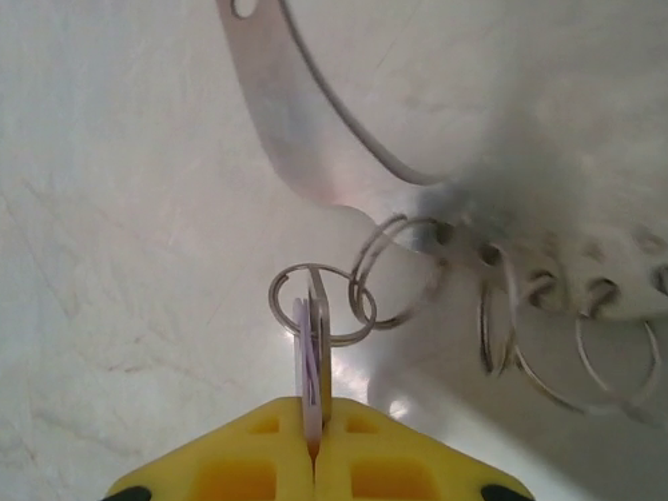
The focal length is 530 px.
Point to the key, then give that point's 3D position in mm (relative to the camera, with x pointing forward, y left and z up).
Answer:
(311, 357), at (81, 3, -16)

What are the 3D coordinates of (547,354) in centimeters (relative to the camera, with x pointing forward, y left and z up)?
(9.6, -3.8, -1.8)

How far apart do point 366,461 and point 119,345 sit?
0.376 ft

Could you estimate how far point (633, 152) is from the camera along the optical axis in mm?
86

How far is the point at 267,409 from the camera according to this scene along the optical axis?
0.09 m

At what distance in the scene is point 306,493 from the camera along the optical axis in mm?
64

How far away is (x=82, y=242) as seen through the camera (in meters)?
0.17

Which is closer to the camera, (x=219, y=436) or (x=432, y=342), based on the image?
(x=219, y=436)

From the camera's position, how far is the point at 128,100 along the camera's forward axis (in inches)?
5.90

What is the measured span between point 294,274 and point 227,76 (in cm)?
5.2

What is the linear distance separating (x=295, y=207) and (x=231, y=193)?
0.80 inches

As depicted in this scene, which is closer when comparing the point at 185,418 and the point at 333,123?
the point at 333,123

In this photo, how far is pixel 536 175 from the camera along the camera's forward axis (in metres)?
0.09

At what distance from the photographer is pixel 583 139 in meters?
0.09

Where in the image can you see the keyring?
(357, 297)

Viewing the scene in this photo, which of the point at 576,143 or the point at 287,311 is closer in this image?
the point at 576,143

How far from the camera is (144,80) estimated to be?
14.5 centimetres

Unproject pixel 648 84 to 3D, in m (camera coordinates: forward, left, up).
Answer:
(0.084, -0.049, 0.026)

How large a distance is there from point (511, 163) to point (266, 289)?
0.208 ft
